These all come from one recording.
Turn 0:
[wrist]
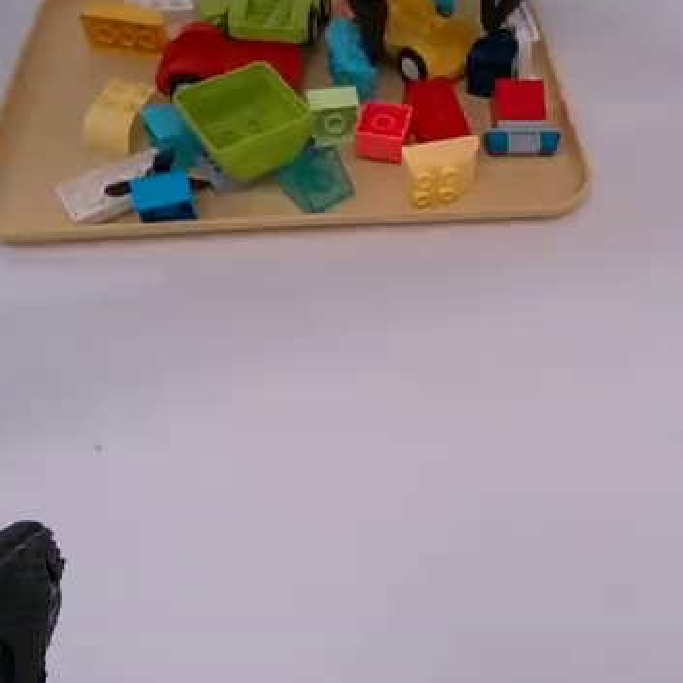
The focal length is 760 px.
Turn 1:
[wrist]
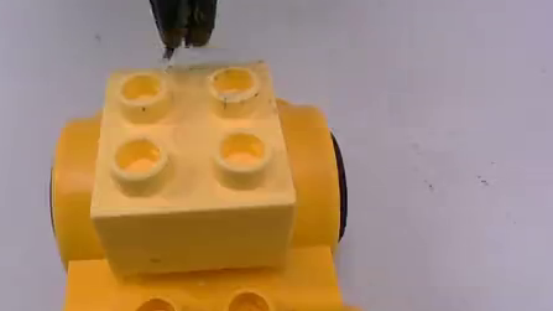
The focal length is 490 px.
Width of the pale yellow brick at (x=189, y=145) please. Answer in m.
About 0.033 meters.
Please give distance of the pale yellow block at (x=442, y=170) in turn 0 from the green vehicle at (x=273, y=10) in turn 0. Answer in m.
About 0.192 meters.
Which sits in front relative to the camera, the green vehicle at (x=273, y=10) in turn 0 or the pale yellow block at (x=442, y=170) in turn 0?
The pale yellow block.
